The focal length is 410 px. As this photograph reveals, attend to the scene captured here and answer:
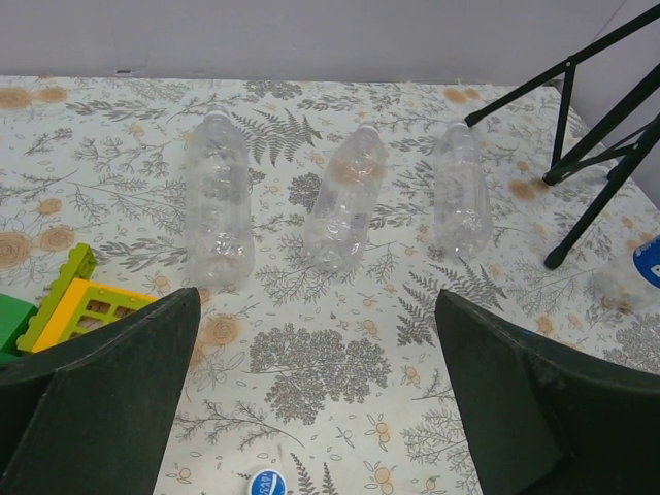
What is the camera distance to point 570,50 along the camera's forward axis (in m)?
0.73

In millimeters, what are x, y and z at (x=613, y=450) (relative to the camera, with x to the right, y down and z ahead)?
(44, 30, 60)

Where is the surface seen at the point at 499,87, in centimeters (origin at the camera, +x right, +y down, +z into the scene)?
(31.7, -29.3, 71.5)

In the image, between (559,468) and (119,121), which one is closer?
(559,468)

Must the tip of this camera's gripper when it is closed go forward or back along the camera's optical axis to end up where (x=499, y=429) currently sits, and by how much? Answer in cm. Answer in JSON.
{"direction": "back", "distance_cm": 5.1}

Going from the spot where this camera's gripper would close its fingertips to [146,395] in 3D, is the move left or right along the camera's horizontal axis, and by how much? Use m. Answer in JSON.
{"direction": "left", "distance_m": 0.045}

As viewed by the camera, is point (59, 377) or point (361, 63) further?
point (361, 63)

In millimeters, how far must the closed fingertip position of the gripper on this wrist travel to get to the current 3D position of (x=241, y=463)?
227

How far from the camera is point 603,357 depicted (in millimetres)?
448

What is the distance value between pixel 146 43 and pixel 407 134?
0.36 metres

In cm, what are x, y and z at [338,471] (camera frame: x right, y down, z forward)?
(1.4, 17.8, 32.4)

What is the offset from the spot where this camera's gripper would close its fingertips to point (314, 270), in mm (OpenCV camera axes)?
(-7, 2, 270)

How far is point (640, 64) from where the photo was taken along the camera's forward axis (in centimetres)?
66.4

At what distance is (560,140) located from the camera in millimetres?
550

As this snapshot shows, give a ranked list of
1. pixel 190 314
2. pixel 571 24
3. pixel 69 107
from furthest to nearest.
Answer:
pixel 571 24 → pixel 69 107 → pixel 190 314

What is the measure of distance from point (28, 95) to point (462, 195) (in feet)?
1.70

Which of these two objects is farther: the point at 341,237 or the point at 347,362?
the point at 341,237

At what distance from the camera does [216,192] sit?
1.444 feet

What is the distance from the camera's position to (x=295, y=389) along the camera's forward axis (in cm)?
35.1

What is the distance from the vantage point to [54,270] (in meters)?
0.35

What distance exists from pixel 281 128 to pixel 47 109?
26.6 centimetres

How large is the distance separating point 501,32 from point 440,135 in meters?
0.23

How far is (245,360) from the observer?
13.93 inches

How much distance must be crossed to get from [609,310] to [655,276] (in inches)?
2.91

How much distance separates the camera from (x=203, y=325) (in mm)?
362

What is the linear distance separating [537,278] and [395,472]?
29.5 cm

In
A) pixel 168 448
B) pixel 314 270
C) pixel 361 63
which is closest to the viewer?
pixel 168 448
